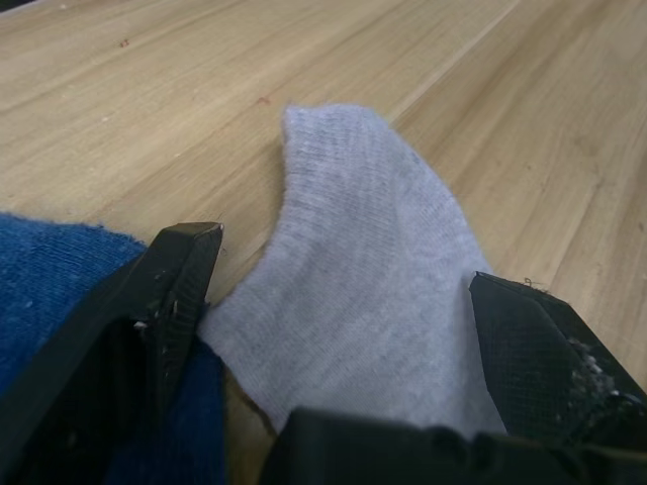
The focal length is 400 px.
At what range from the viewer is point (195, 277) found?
0.08 m

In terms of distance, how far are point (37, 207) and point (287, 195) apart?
71mm

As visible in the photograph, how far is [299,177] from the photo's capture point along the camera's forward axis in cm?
10.3

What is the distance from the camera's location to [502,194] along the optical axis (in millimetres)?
147

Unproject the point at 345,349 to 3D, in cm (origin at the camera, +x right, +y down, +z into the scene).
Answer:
(0.5, 2.4, 8.9)

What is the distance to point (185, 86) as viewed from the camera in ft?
0.47

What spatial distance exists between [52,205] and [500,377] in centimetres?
12.4

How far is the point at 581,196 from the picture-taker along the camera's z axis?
0.15 meters

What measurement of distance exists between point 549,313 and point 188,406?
0.233 ft

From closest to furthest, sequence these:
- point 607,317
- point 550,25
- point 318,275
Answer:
point 318,275 → point 607,317 → point 550,25

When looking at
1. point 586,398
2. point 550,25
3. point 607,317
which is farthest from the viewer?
point 550,25

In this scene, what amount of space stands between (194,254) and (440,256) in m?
0.07

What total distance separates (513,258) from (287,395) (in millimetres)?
92

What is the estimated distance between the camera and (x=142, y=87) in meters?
0.14

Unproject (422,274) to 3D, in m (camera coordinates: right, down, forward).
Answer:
(0.025, 0.008, 0.103)

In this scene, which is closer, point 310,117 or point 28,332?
point 28,332

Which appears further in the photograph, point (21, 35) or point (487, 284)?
point (21, 35)

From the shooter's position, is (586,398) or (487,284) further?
(487,284)

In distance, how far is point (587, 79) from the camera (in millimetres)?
197

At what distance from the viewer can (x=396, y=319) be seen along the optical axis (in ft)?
0.32

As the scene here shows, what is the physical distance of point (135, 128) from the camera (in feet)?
0.43

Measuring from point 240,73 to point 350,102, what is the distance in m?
0.04

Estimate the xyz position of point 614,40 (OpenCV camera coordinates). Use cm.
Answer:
(16.3, -11.4, 22.1)
